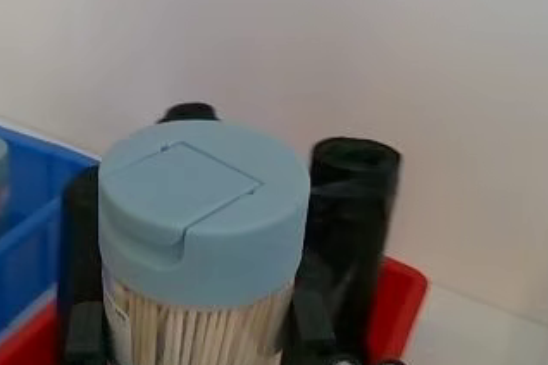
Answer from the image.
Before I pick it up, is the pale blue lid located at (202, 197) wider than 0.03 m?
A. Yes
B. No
A. Yes
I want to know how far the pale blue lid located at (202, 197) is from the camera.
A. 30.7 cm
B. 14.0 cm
B. 14.0 cm
